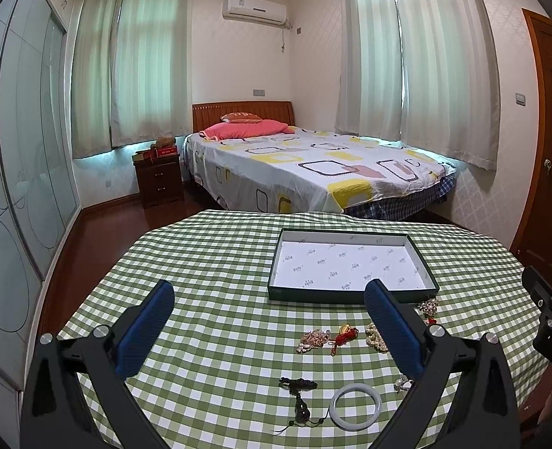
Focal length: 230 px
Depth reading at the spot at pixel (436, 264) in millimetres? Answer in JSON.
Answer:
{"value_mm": 456}
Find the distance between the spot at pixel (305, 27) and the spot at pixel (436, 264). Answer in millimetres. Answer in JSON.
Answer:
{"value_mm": 3114}
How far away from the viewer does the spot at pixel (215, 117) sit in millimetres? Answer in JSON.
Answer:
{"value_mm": 2362}
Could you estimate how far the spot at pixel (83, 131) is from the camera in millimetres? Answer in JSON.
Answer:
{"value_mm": 1520}
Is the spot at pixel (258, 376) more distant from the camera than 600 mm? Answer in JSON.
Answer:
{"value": false}
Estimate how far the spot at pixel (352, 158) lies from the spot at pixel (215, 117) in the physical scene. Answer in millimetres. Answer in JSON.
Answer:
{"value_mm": 1833}
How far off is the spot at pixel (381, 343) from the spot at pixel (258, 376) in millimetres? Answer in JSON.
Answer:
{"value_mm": 185}
